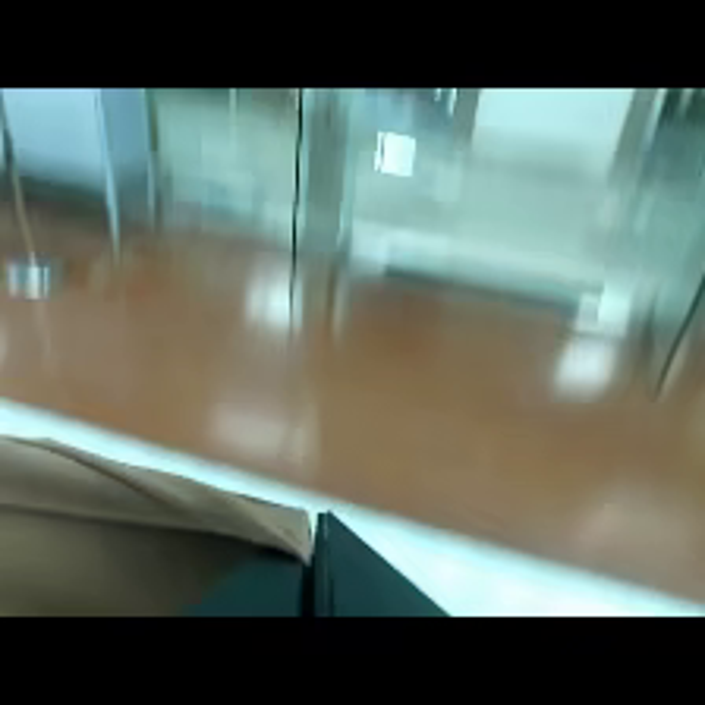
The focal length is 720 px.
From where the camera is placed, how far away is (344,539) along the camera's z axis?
0.173 metres

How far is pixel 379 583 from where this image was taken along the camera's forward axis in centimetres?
14.5

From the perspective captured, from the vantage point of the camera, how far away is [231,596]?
138 mm

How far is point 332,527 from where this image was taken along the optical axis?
18.2cm

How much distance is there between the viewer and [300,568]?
0.512 feet

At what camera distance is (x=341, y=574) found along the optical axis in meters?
0.152

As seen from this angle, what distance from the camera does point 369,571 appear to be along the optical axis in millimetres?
153
